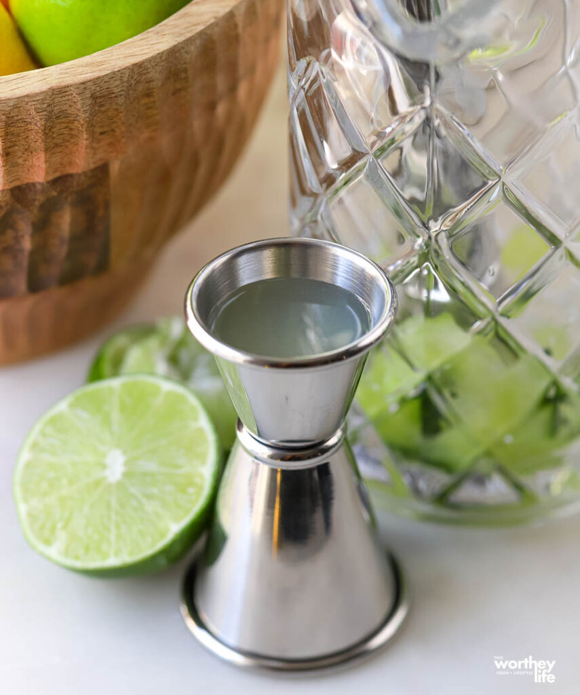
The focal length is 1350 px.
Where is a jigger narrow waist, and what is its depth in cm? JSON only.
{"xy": [289, 453], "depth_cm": 27.3}
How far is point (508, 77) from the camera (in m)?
0.266
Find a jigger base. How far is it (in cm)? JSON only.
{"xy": [299, 663], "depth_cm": 29.1}
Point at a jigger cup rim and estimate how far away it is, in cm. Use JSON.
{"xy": [264, 272], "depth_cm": 27.4}
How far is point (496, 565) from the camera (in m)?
0.318
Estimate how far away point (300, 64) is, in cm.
28.8
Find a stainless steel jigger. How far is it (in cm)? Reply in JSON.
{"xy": [293, 485], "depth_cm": 27.8}
